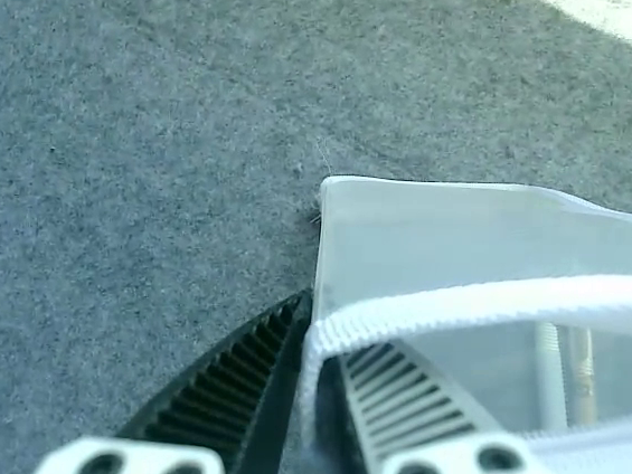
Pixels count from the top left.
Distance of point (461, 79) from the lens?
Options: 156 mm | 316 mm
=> 316 mm
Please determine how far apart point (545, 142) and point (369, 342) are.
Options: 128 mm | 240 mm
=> 240 mm
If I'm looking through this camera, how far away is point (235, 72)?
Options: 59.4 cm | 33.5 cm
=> 33.5 cm
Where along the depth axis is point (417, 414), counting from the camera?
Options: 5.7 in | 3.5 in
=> 3.5 in
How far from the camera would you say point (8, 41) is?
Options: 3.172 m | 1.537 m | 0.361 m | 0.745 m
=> 0.361 m
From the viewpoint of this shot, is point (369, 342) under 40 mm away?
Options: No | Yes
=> No
